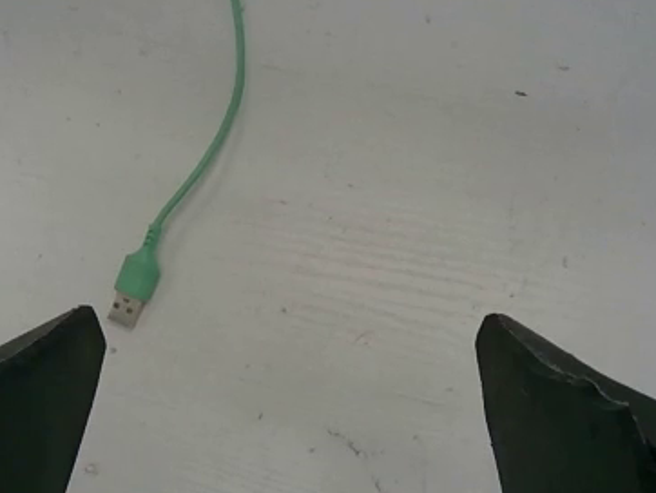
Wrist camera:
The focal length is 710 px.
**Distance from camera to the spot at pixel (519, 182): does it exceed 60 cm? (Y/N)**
N

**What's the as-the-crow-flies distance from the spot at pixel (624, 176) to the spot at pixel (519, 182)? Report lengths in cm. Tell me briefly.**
Looks like 4.3 cm.

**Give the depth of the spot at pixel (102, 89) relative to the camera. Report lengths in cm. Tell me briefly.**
The camera is 31.1 cm from the spot at pixel (102, 89).

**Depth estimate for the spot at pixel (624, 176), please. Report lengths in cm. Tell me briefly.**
It's 29.1 cm away.

